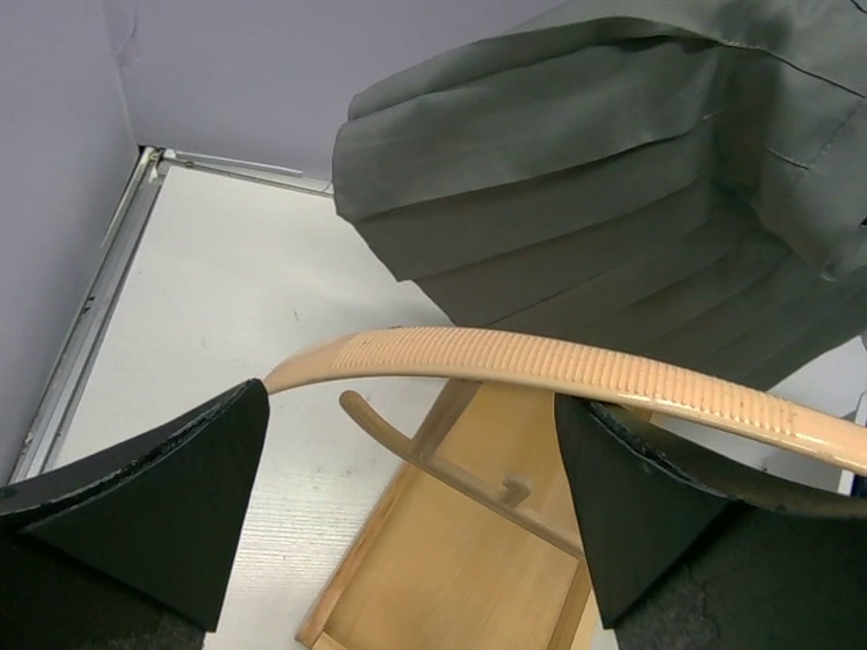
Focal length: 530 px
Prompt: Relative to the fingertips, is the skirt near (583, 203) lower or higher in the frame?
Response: higher

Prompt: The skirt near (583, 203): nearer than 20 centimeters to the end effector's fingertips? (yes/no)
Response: no

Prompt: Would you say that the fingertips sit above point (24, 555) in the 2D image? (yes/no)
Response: yes

